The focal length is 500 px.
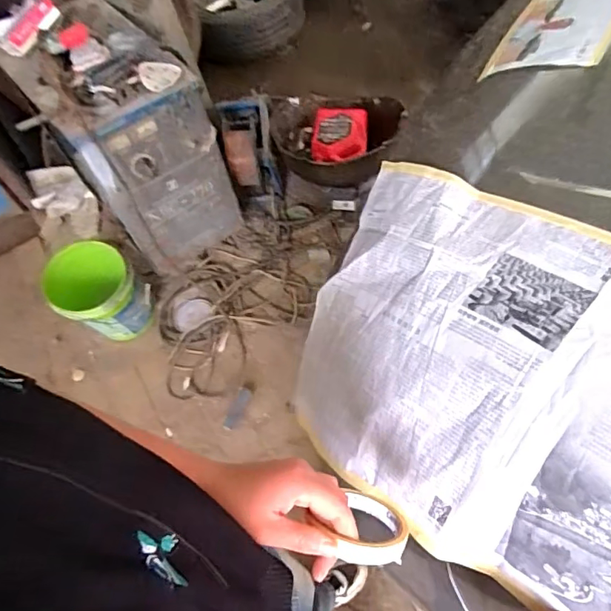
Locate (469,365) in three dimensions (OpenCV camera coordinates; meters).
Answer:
(0.159, 0.058, 0.462)

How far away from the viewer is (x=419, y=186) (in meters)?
0.627

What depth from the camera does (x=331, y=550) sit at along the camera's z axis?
1.176 feet

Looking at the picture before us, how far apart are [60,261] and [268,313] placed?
657 millimetres

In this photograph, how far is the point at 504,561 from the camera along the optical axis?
41.7 centimetres

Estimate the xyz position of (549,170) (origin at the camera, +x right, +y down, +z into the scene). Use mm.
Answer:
(284, -154, 572)

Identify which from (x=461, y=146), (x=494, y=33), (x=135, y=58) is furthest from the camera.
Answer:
(x=135, y=58)

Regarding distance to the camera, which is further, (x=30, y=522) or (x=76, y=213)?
(x=76, y=213)

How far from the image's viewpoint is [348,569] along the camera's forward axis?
1.198 metres

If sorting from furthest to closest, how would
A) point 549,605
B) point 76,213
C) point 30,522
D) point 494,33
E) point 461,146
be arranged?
1. point 76,213
2. point 494,33
3. point 461,146
4. point 549,605
5. point 30,522

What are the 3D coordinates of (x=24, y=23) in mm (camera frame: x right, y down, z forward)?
(-761, -766, 1672)

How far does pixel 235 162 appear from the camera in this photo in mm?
1937

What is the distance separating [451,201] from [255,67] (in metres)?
2.380

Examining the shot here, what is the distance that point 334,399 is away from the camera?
615 mm

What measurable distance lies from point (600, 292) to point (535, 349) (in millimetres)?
83

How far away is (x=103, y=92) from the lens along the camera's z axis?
4.933 feet

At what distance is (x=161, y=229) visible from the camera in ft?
5.703

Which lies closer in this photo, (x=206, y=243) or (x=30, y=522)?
(x=30, y=522)

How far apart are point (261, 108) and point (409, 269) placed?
148.4 centimetres

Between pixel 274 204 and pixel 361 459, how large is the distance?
61.91 inches

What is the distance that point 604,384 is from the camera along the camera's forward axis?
385 millimetres

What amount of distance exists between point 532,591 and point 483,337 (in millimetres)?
240

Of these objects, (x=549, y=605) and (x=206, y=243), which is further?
(x=206, y=243)
